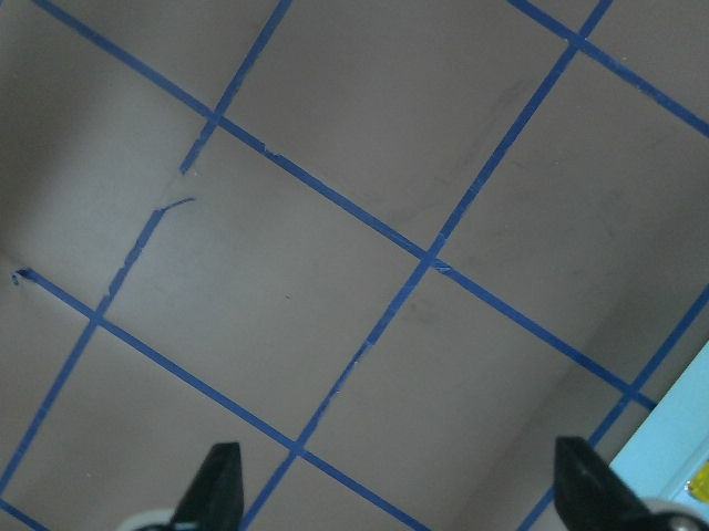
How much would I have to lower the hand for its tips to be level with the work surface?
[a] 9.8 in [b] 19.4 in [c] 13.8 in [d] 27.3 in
[c] 13.8 in
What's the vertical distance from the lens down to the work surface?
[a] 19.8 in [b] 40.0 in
[a] 19.8 in
